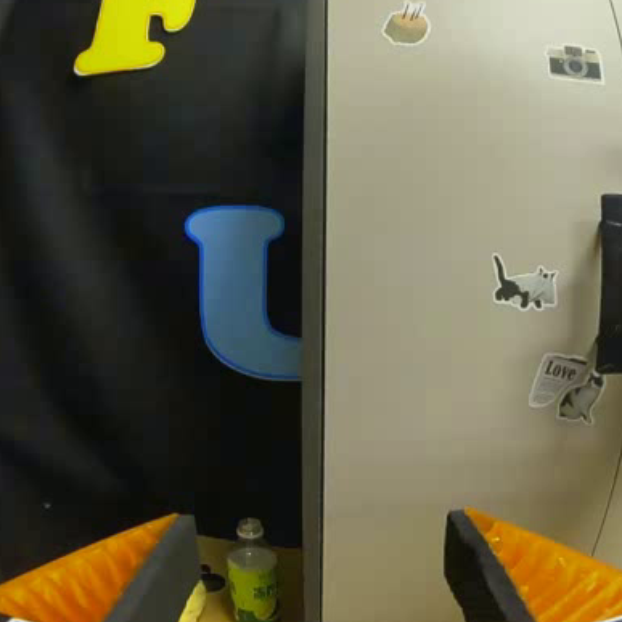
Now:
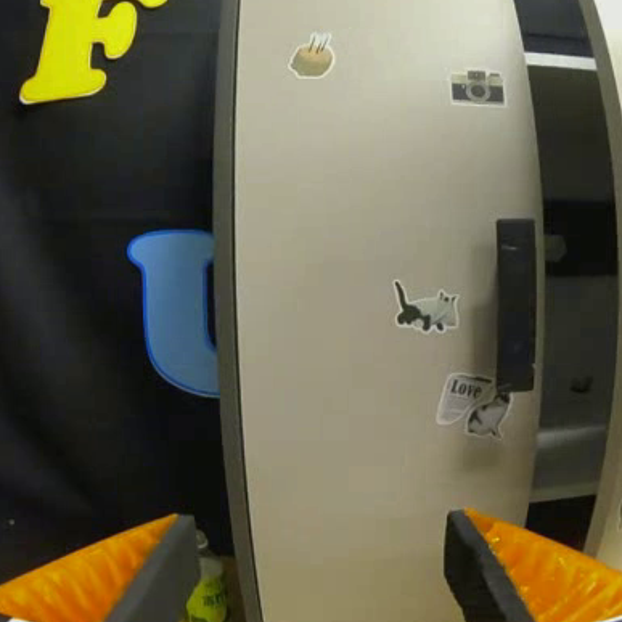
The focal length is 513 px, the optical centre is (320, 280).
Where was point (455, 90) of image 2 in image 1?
[553, 64]
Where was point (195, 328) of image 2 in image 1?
[255, 308]
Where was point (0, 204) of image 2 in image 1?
[52, 178]
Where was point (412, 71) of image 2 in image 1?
[508, 44]
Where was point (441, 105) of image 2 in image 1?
[539, 78]
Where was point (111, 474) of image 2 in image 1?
[156, 458]
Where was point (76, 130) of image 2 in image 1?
[131, 104]
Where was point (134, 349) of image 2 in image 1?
[188, 329]
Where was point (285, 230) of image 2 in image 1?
[380, 199]
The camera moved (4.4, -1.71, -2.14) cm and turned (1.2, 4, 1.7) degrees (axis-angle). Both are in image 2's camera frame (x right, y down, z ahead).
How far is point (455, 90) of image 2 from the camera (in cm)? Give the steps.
Same point in image 1: (553, 64)
Lens distortion: too large to triangulate
Estimated depth ≈ 39.1 cm
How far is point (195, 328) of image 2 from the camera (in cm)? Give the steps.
Same point in image 1: (255, 308)
Lens distortion: too large to triangulate
Estimated depth ≈ 81.1 cm
